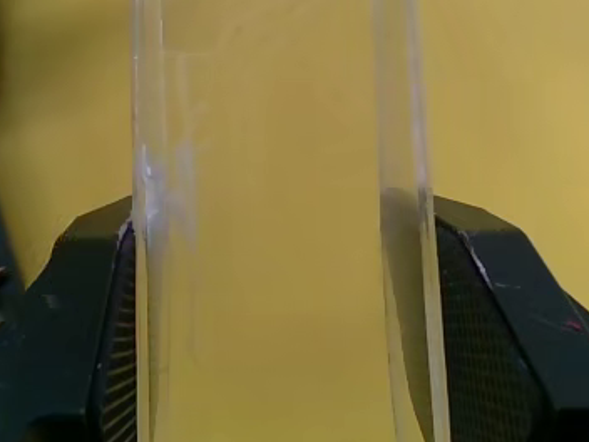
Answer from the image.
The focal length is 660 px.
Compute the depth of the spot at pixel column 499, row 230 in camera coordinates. 80 mm.
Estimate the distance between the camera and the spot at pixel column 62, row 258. 72 mm.
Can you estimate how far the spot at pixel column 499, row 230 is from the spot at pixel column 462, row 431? 23 mm.
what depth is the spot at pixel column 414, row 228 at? 87 mm.
